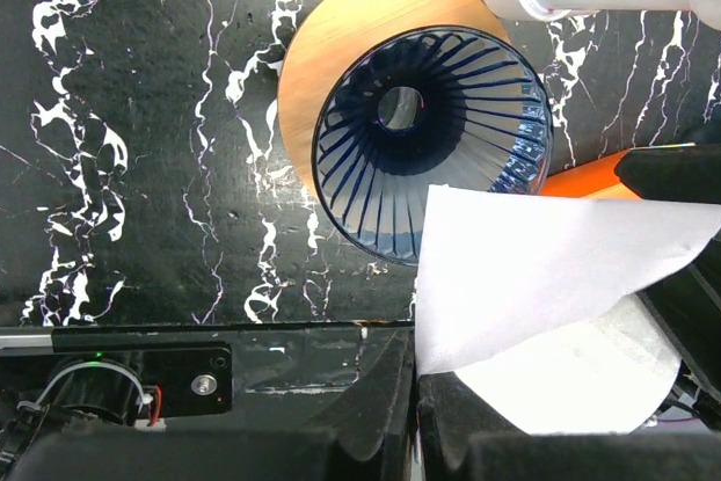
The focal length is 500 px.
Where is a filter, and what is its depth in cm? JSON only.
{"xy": [436, 110], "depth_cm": 24.8}
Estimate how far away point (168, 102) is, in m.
0.329
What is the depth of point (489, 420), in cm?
8.4
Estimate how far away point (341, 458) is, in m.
0.038
